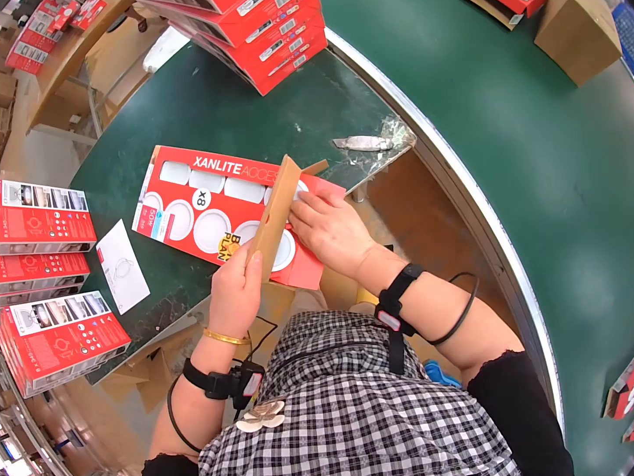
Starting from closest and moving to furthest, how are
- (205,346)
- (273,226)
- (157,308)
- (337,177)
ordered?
(205,346), (273,226), (337,177), (157,308)

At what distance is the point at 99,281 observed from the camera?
0.54m

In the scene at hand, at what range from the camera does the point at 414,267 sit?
318 millimetres

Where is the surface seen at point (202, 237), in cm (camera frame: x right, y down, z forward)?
(-19.0, -0.1, 41.9)

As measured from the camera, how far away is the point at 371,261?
343 mm

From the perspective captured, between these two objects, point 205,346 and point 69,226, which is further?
point 69,226

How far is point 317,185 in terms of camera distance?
1.350 ft

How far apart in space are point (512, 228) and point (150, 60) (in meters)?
1.37

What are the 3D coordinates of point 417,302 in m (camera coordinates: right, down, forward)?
(0.122, 0.077, 0.300)

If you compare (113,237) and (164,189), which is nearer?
(164,189)

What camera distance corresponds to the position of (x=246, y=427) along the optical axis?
0.19 metres

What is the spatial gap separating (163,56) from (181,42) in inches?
3.76

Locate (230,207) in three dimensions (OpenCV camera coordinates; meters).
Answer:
(-0.143, -0.051, 0.426)

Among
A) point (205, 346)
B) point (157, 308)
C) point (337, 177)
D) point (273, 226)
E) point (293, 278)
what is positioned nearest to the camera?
point (205, 346)

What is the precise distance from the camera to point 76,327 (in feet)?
1.32

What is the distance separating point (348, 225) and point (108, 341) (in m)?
0.61

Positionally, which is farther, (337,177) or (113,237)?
(113,237)

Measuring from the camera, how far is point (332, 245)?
349 mm

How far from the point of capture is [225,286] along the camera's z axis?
11.76 inches

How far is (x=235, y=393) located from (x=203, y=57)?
0.71 metres

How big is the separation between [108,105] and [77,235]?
1739 millimetres

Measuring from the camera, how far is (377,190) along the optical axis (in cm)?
121.0

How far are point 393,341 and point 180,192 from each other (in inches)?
17.24
